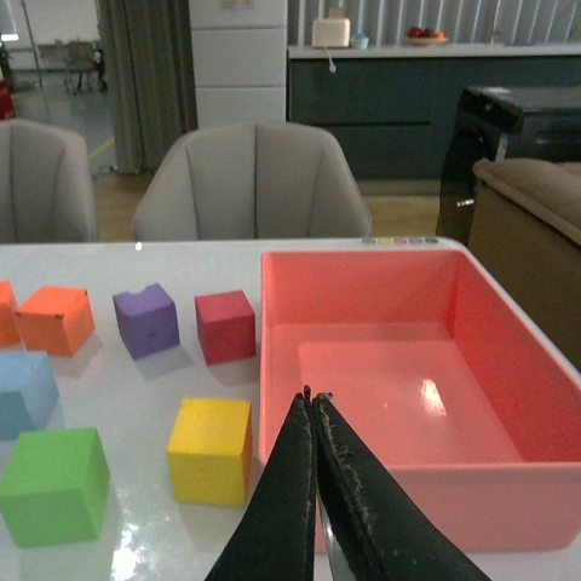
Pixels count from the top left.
**How far should the hand move laterally to line up with the green cube located at [53, 484]?**
15.2 centimetres to the left

**Compute the distance along the gripper's forward axis from the finger tips to the yellow cube located at [210, 444].**
19.2 centimetres

**Align with the pink bin located at [482, 420]: left or right?**
right

**Robot, how far forward along the gripper's pointing direction is the green cube located at [53, 484] from your fingertips?**
15.5 centimetres

**From the fingertips, how far forward (along the gripper axis) is the pink bin located at [482, 420]?**
27.2 centimetres

